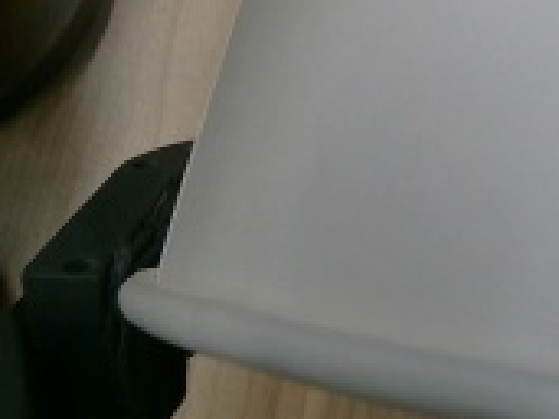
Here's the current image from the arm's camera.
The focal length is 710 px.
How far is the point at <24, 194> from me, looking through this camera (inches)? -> That's 6.7 inches.
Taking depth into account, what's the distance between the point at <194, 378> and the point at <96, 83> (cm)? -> Roughly 7.4 centimeters in a straight line.
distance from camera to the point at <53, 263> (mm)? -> 73 millimeters or so.
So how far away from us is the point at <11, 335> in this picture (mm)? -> Estimated at 70 millimeters.
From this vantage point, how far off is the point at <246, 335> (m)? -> Roughly 0.062 meters from the viewpoint.
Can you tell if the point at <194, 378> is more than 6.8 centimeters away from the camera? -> Yes
